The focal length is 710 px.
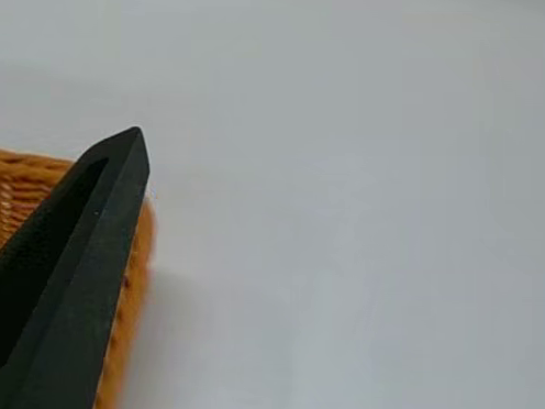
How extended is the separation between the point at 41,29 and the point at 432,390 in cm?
34.8

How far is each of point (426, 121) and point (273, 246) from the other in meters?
0.142

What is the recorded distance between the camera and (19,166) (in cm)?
34.6

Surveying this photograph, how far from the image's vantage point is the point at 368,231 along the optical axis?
0.434 meters

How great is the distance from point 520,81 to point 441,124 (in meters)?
0.076

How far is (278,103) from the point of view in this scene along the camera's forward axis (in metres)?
0.477

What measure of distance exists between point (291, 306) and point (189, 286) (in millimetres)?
59

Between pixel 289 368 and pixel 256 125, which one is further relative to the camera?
pixel 256 125

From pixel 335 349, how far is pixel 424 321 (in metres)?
0.055

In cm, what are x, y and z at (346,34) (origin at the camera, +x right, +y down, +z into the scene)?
(5.5, -12.3, 50.8)

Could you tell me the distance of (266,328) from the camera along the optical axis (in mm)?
402

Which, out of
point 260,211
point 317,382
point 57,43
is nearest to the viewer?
point 317,382

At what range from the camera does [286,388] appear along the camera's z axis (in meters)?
0.387

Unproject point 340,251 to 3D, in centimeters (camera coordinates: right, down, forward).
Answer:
(4.2, 2.8, 42.7)

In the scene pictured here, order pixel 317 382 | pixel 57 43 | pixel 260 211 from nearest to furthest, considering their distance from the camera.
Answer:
pixel 317 382 → pixel 260 211 → pixel 57 43

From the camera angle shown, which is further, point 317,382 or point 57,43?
point 57,43

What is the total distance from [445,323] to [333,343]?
67mm

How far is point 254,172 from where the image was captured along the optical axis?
45.0cm

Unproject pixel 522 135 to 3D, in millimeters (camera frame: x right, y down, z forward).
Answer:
(173, -47, 474)

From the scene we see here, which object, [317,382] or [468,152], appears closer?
[317,382]

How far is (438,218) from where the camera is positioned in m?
0.441

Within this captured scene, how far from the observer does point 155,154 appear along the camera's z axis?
453mm

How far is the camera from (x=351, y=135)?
0.467m
